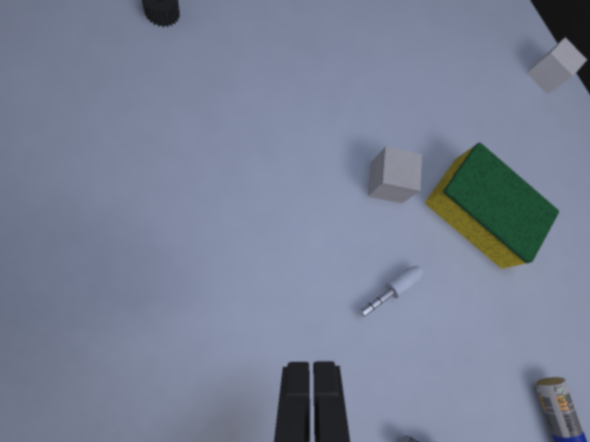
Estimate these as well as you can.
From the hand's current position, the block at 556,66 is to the right.
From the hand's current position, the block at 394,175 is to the right.
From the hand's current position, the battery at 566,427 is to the right.
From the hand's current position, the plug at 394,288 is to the right.
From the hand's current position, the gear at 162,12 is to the left.
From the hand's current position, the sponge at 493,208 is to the right.
